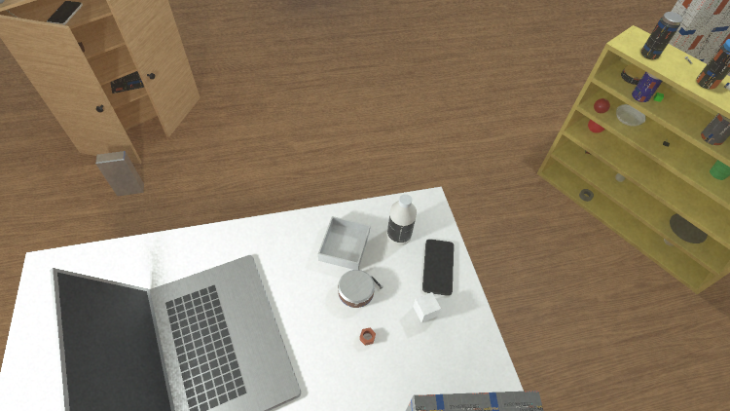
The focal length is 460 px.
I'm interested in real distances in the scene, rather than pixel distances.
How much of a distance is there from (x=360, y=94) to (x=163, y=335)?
1808 millimetres

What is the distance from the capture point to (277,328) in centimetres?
102.0

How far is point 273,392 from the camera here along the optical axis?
0.941m

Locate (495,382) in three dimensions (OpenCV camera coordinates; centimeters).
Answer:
(28.1, 37.8, 98.0)

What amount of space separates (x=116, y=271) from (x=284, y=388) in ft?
1.642

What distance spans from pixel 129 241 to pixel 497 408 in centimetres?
93.5

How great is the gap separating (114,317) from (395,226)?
62.6 cm

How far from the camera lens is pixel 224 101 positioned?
245.0 centimetres

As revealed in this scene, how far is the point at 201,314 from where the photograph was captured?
1032mm

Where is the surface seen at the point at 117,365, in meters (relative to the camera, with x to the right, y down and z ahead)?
(-0.462, 0.299, 0.867)

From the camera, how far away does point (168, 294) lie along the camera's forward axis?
1057mm

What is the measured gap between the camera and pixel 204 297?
1.055 metres

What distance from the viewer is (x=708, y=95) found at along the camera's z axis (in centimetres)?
150.2

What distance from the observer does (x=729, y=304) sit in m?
1.869

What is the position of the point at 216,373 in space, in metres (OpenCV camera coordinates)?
(-0.307, 0.348, 0.958)

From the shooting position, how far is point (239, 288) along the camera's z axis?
1072mm
